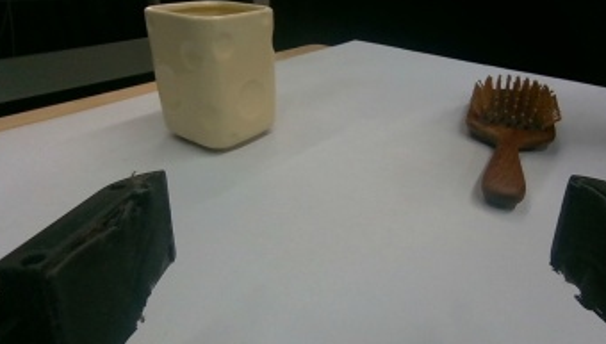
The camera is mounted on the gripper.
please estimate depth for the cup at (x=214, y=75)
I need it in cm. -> 29.9 cm.
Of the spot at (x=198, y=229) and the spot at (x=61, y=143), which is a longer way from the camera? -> The spot at (x=61, y=143).
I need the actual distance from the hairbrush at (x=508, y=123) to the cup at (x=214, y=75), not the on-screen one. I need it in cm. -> 27.1 cm.
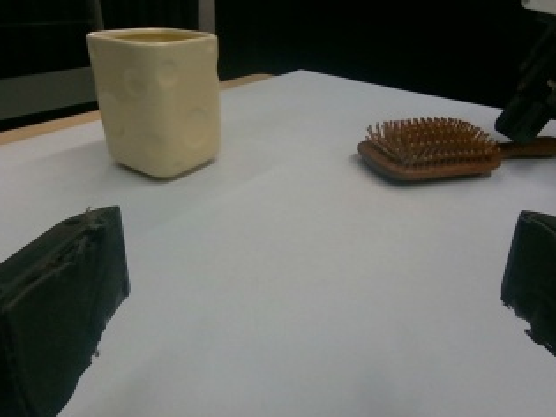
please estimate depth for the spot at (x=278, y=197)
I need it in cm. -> 31.5 cm.
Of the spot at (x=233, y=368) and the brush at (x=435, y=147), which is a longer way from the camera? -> The brush at (x=435, y=147).
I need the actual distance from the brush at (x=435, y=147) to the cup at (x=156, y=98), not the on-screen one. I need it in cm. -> 24.4 cm.
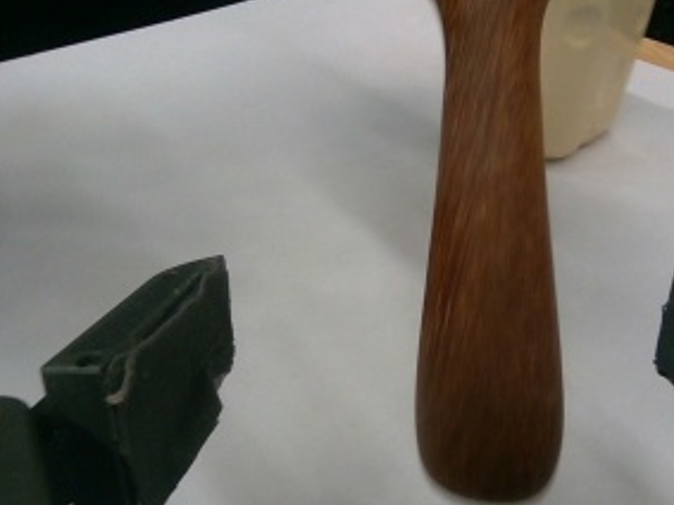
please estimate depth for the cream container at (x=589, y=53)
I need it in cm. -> 25.3 cm.
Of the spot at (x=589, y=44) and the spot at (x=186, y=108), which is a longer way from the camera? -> The spot at (x=186, y=108).
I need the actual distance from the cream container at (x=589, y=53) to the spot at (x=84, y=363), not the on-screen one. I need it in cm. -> 27.2 cm.
